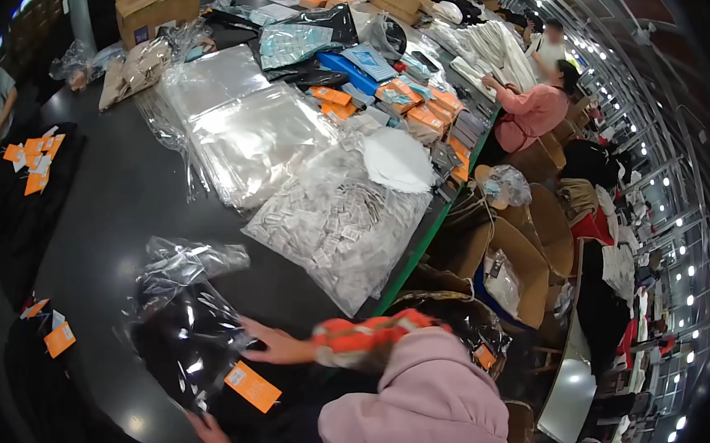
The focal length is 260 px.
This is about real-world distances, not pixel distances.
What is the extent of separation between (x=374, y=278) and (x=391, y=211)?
17.0 centimetres

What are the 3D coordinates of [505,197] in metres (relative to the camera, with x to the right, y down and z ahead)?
(0.864, -0.138, 1.275)

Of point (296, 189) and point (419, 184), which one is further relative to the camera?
point (419, 184)

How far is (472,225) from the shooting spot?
1.234 meters

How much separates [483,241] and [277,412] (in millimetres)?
1129

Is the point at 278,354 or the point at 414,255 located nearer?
the point at 278,354

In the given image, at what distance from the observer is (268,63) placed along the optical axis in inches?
30.57

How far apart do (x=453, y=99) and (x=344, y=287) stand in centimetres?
87.0

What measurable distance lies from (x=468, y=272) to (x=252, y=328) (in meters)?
0.971

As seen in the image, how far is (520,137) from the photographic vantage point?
1.378 m

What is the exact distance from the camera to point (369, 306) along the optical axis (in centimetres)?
60.9

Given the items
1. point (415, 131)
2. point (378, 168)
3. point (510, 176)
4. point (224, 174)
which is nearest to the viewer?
point (224, 174)

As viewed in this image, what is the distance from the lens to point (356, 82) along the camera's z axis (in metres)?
0.810

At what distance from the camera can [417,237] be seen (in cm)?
75.9

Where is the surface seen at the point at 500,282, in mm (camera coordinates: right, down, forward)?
(738, 304, 1113)

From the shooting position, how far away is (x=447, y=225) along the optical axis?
1389 millimetres

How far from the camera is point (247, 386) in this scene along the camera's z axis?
41.3 cm

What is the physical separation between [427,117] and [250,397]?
969 millimetres

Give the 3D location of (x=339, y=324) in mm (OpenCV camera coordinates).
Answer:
(-28, 192, 450)

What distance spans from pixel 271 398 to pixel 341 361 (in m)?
0.180

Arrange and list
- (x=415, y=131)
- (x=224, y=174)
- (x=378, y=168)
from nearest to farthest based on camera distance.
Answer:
(x=224, y=174)
(x=378, y=168)
(x=415, y=131)

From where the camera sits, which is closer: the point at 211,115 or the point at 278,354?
the point at 278,354

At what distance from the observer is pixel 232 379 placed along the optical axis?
0.417m
